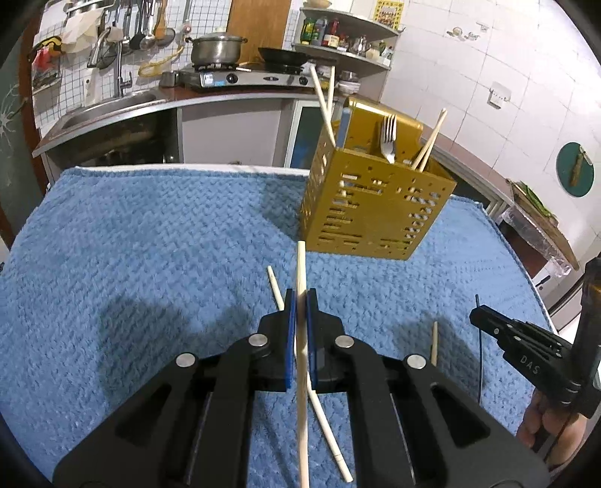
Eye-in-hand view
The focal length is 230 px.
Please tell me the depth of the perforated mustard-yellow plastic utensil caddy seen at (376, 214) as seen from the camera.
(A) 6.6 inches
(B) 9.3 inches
(B)
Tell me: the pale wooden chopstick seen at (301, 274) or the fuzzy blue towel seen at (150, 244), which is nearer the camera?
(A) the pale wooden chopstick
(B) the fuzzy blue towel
(A)
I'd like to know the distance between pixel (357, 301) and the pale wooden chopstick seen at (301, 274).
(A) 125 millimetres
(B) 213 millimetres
(A)
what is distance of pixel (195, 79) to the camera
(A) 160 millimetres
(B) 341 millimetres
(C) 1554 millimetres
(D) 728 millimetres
(D)
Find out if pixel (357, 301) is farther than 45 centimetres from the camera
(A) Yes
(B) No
(B)
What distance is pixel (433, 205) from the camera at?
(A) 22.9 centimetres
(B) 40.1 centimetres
(A)
